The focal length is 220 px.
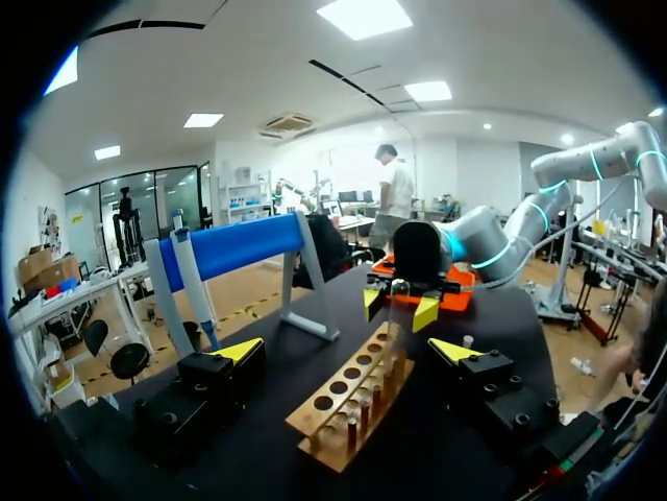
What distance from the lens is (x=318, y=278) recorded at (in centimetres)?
43.7

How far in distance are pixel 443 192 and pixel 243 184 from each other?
448.3 centimetres

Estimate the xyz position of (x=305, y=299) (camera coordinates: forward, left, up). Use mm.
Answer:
(652, 115, -112)

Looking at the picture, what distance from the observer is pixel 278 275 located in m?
3.055

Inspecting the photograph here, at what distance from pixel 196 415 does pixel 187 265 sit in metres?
0.226

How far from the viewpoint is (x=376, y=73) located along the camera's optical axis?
6.412ft

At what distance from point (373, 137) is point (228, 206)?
3.626 meters

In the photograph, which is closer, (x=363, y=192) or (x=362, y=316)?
(x=362, y=316)

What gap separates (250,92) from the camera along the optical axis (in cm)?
213.3

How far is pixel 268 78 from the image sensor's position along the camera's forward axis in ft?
6.179

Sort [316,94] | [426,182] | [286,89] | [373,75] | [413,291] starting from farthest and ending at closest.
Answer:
[426,182] → [316,94] → [286,89] → [373,75] → [413,291]

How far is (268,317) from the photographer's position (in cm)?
54.8

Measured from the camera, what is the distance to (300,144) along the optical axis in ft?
17.170

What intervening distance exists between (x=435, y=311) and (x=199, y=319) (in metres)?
0.287

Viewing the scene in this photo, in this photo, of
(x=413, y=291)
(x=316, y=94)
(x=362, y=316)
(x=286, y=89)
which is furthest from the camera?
(x=316, y=94)

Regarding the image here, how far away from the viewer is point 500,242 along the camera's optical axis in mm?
365

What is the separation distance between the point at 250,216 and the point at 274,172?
54.44 inches

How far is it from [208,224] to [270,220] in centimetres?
577.1

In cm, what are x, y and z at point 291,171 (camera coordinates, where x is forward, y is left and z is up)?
(542.9, 141.1, 238.4)

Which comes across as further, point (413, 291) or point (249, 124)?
point (249, 124)

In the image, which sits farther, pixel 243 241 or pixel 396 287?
pixel 243 241

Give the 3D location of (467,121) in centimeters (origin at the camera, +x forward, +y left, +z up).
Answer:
(303.3, -227.9, 259.5)

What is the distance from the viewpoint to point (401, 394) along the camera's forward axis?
0.305 metres
